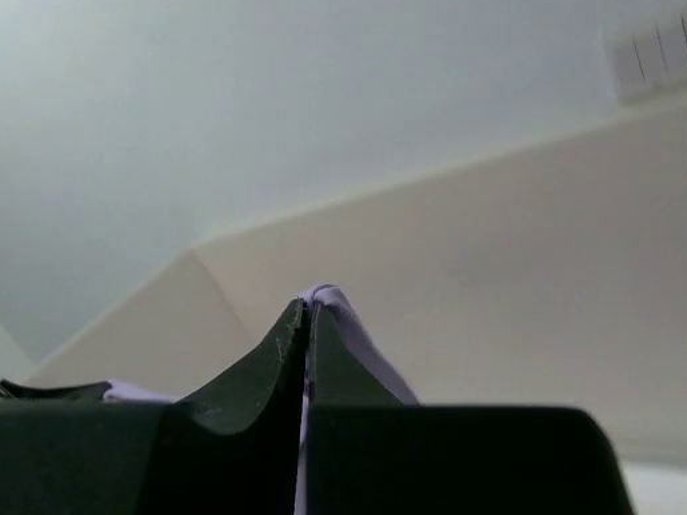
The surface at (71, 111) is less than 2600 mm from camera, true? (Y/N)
Y
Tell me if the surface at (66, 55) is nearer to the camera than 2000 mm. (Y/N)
Y
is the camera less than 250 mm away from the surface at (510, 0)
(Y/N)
N
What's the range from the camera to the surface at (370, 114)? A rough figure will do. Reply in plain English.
It's 761 mm away.
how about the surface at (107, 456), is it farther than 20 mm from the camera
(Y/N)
Y
